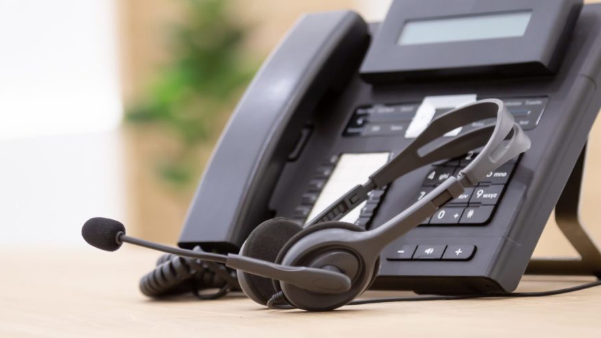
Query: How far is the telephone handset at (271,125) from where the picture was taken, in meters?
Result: About 0.931m.
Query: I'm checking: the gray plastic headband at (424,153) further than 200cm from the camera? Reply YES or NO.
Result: NO.
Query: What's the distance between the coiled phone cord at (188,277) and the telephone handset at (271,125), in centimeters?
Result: About 12.0cm.
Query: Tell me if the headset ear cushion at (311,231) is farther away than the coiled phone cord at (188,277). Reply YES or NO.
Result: NO.
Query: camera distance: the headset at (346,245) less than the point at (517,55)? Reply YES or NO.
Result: YES.
